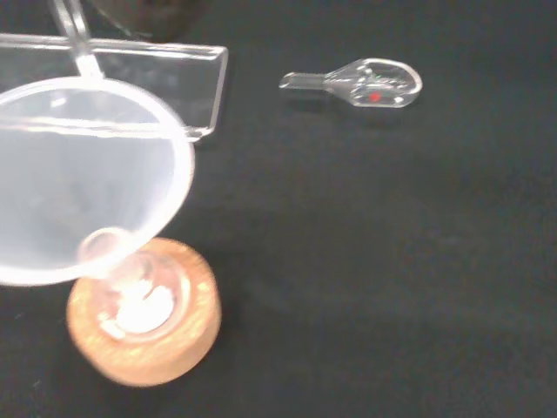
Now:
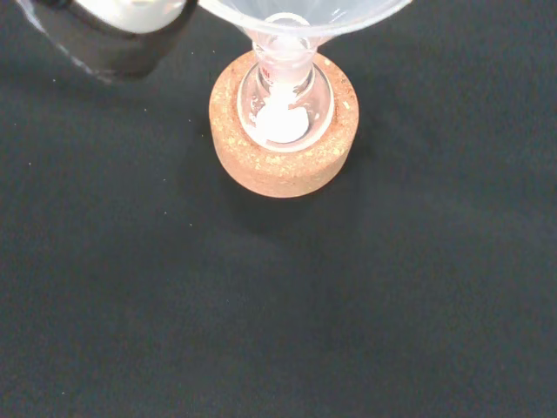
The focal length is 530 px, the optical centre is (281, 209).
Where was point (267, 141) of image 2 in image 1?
[126, 334]
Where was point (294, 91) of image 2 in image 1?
[140, 286]
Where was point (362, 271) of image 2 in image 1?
out of view
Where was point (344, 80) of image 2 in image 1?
[200, 262]
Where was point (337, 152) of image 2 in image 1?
[195, 335]
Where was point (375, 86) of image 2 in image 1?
[241, 258]
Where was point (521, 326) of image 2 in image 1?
out of view
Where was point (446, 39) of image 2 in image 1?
[301, 207]
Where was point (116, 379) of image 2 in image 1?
out of view
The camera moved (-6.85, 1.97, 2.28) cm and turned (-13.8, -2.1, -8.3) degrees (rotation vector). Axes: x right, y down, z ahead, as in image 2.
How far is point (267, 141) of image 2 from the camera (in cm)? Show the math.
Match in image 1: (126, 334)
Lens distortion: small
Corrected for the turn = (126, 334) rotated by (13.8, 2.1, 8.3) degrees = (143, 183)
Shift in x = 143 - 267 = -124 px
Pixels from centre = 143 - 281 = -138 px
Depth = (focal length × move right - pixels from centre × move ahead) / shift = (530 × (-6.85) - (-138) × 2.28) / (-124) = (-3630.5 - (-314.64)) / (-124) = -3315.86 / (-124) = 26.7 cm
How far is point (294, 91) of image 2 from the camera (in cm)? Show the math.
Match in image 1: (140, 286)
Lens distortion: small
Corrected for the turn = (140, 286) rotated by (13.8, 2.1, 8.3) degrees = (161, 138)
Shift in x = 161 - 294 = -133 px
Pixels from centre = 161 - 281 = -120 px
Depth = (focal length × move right - pixels from centre × move ahead) / shift = (530 × (-6.85) - (-120) × 2.28) / (-133) = (-3630.5 - (-273.6)) / (-133) = -3356.9 / (-133) = 25.2 cm
